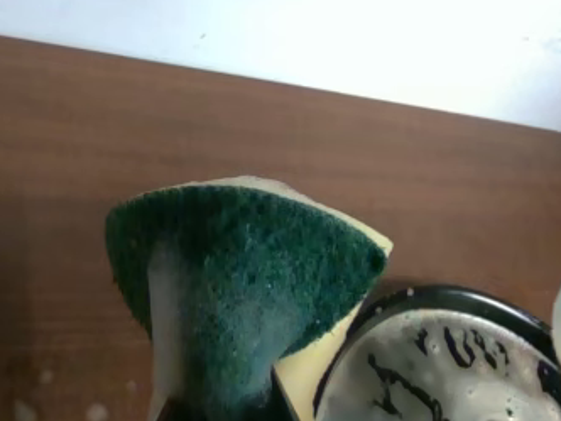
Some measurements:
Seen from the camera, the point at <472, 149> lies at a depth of 65.1 cm.
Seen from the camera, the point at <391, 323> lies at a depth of 41.6 cm.
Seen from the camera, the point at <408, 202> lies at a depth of 52.8 cm.
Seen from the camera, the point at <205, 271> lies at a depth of 8.4 cm.
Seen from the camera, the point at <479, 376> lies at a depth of 43.1 cm.
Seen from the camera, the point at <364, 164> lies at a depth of 53.0 cm.
